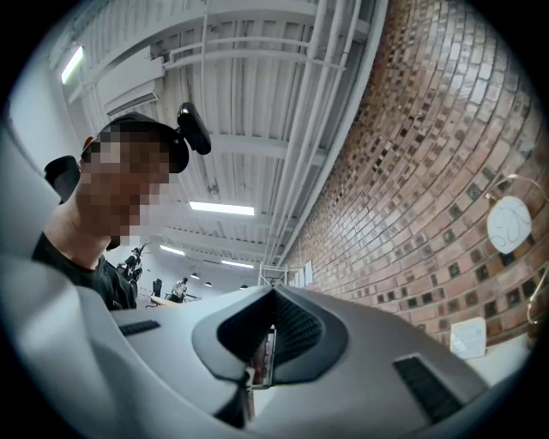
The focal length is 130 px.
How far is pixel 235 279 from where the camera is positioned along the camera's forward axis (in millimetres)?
4456

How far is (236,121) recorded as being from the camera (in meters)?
1.553

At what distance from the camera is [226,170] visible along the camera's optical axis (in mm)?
2210

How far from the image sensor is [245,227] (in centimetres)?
361.6

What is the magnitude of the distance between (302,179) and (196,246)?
4509 millimetres

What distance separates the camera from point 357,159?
3.024 feet

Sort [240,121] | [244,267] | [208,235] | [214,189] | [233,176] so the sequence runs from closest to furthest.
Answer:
[240,121], [214,189], [233,176], [208,235], [244,267]

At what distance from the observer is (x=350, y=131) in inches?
40.02

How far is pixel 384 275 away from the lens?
54.0cm

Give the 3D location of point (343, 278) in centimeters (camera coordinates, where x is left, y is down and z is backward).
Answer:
(-54.9, 49.1, -90.5)

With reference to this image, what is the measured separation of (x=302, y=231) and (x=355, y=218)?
4.756 feet

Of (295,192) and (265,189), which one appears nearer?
(295,192)

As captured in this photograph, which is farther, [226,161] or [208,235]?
[208,235]

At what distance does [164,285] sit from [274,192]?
209.07 inches

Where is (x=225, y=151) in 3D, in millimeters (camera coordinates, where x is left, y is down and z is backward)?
(729, -965, -1712)

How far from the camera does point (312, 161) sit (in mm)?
1662

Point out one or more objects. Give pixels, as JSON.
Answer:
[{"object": "card", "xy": [509, 225]}]

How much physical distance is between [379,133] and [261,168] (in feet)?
5.881
